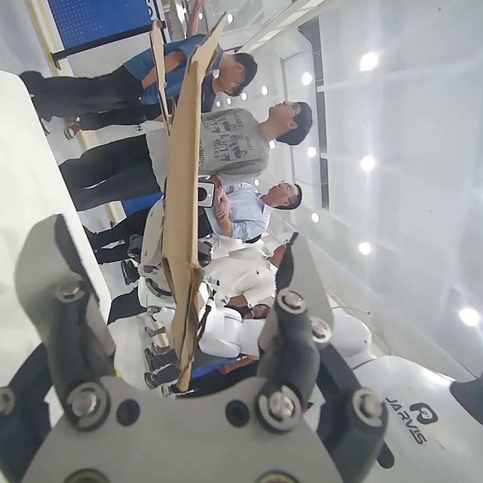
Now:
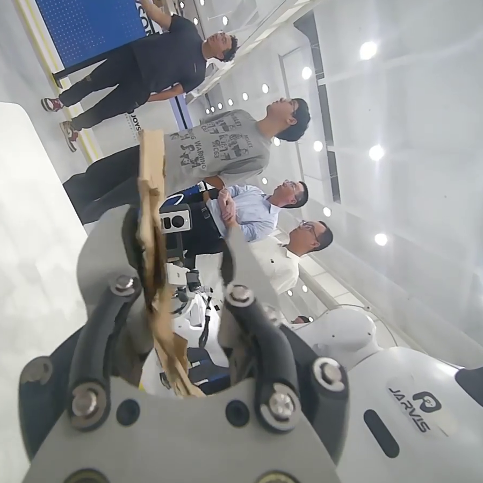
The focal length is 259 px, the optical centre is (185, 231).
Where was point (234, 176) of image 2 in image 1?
[232, 177]
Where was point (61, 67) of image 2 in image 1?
[61, 47]
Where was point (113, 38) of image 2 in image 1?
[116, 23]
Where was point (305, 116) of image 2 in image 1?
[307, 121]
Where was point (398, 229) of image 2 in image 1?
[383, 239]
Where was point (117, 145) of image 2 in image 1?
[112, 134]
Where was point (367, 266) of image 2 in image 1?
[350, 274]
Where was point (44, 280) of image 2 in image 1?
hidden
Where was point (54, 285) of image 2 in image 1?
hidden
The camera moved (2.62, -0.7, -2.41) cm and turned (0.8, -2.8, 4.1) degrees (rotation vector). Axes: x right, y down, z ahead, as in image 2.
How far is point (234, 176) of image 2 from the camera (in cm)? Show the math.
Match in image 1: (232, 177)
Lens distortion: small
Without the rotation = (232, 177) rotated by (-0.8, 2.8, -4.1) degrees = (241, 177)
Disparity in x = 241 − 234 = 7 px, too small to triangulate
Estimated depth ≈ 142.4 cm
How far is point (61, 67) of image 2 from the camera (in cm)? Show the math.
Match in image 1: (61, 47)
Lens distortion: too large to triangulate
Estimated depth ≈ 255.6 cm
